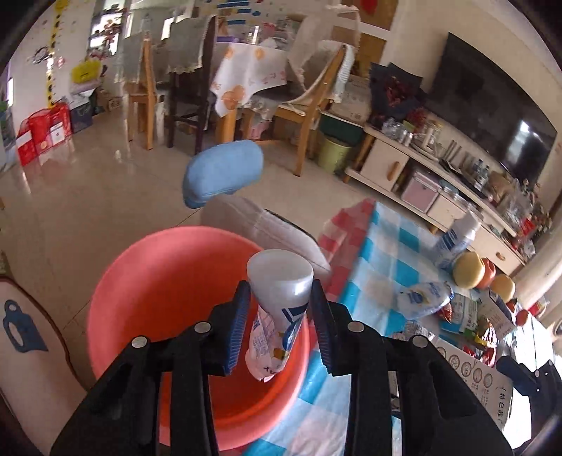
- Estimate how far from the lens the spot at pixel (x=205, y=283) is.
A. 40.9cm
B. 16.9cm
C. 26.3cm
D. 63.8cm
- C.
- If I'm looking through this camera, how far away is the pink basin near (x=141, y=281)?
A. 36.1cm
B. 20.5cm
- B.
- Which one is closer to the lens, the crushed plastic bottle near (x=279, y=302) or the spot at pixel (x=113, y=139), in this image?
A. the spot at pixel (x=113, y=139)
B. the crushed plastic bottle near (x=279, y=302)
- B.
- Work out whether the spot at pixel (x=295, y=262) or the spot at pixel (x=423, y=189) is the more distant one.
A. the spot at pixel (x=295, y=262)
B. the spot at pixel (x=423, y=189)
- B.
